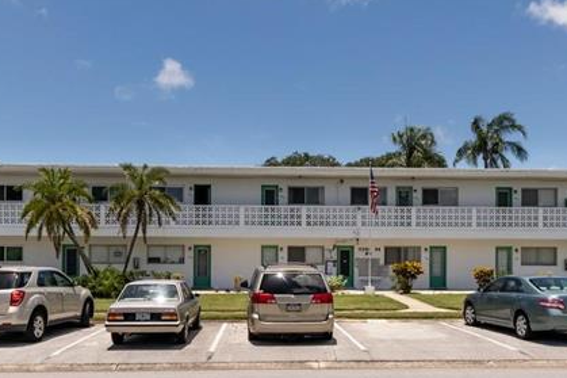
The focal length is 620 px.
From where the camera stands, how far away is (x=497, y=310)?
1620 cm

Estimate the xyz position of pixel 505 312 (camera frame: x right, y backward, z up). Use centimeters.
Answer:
(572, -1575, -323)

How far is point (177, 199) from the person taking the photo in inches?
1279

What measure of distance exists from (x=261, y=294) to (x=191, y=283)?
60.1ft

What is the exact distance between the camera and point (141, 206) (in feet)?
92.5

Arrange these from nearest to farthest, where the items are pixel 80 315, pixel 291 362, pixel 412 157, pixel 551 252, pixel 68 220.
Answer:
pixel 291 362 < pixel 80 315 < pixel 68 220 < pixel 551 252 < pixel 412 157

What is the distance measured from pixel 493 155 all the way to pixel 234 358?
3487cm

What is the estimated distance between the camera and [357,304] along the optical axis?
2203cm

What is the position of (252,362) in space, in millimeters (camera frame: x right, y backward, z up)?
(-625, -11944, -3455)

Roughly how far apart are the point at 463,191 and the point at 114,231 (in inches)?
719

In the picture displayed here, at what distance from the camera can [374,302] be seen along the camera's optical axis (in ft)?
74.3

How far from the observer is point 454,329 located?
16.6m

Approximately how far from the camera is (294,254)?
105 feet

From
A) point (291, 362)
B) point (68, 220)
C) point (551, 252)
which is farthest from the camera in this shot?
point (551, 252)

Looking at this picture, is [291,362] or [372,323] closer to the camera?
[291,362]

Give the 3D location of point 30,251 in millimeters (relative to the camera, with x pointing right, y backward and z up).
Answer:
(-13118, -31900, -3334)

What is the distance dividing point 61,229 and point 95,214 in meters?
2.83

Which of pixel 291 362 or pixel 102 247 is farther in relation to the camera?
pixel 102 247

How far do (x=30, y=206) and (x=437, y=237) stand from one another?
761 inches

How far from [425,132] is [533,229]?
1521 cm

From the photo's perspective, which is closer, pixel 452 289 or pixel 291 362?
pixel 291 362

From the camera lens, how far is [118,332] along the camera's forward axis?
45.0ft

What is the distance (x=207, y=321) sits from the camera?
18.5 m
